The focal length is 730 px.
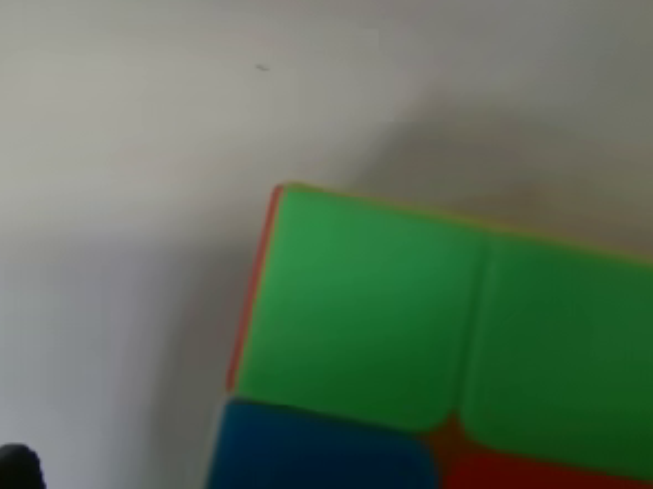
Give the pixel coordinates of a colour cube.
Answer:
(452,417)

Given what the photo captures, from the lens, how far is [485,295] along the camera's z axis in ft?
0.336

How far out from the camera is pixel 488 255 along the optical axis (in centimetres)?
10.4

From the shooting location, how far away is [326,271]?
10.4cm

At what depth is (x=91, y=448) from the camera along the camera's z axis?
0.132 metres

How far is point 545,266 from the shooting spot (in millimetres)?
103
